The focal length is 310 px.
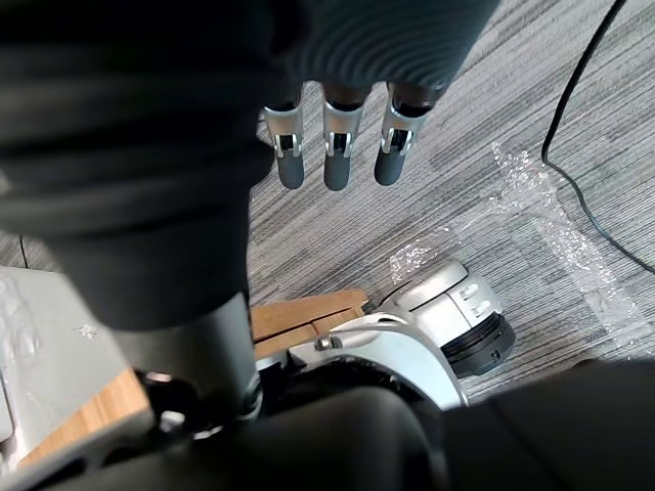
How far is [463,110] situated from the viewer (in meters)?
0.708

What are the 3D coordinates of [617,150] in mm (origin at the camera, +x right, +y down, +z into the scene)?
(598, -214, 608)

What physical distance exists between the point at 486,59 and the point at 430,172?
0.269 m

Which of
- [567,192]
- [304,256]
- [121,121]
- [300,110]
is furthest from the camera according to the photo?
[304,256]

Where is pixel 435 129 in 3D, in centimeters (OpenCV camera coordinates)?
(27.5, -30.4, 73.0)

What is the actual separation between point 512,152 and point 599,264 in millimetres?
287

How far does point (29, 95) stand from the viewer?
36mm

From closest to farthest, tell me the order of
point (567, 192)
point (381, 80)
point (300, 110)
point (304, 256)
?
point (381, 80) < point (300, 110) < point (567, 192) < point (304, 256)

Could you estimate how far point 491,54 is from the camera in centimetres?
68.4

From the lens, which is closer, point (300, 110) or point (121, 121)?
point (121, 121)

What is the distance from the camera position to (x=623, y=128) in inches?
23.74

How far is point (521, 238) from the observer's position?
2.191ft

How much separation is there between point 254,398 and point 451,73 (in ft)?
0.300

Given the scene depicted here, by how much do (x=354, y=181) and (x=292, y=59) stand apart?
0.787 m

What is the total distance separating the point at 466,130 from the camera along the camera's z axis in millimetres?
706

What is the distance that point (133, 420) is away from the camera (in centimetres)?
7.7

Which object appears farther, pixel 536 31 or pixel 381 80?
pixel 536 31

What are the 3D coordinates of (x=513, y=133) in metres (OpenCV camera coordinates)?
(0.423, -0.271, 0.672)

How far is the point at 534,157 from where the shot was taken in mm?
658

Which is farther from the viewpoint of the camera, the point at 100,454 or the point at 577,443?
the point at 100,454

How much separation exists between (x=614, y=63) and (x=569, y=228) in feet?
1.120

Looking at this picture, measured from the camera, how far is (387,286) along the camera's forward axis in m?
0.781

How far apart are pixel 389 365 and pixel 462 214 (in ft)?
2.046
